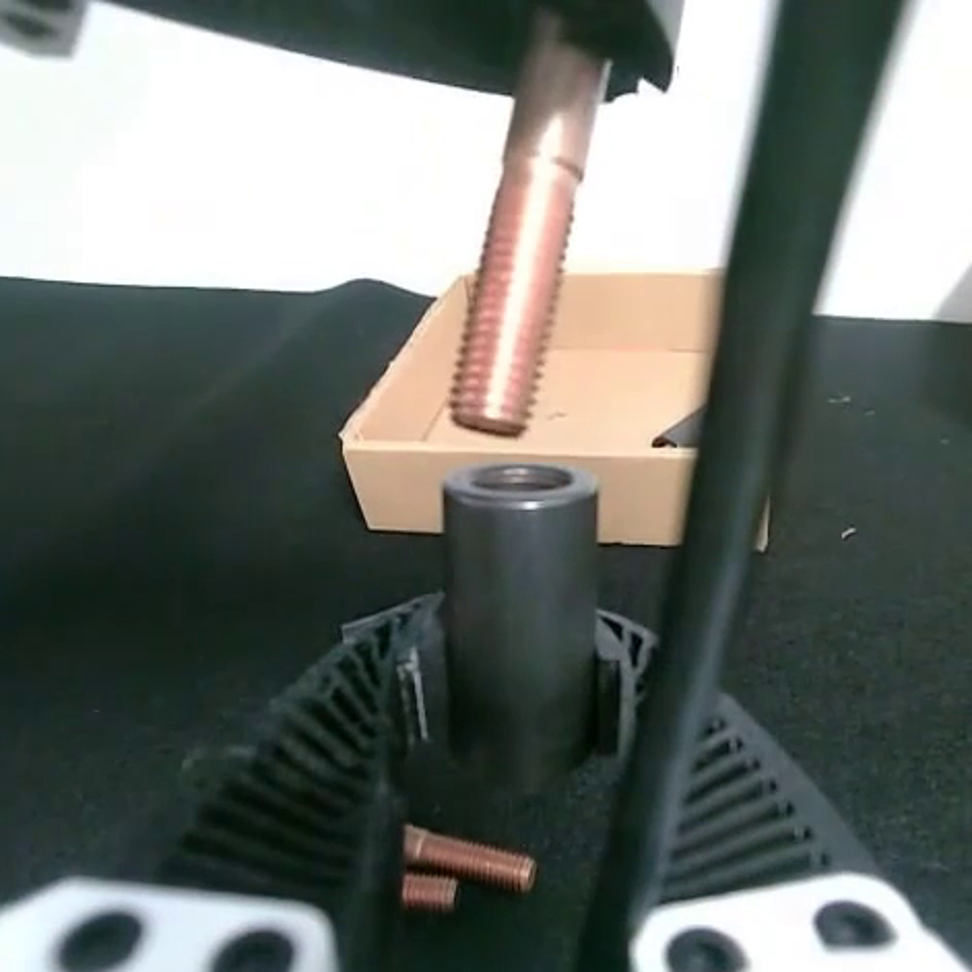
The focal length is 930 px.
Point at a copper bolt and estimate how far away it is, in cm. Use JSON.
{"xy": [560, 87], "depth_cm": 9.9}
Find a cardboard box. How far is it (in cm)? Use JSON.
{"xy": [634, 335], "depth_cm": 42.7}
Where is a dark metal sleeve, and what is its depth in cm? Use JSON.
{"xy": [519, 521], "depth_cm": 10.5}
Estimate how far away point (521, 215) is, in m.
0.100
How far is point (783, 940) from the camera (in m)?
0.075
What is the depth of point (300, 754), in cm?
9.5
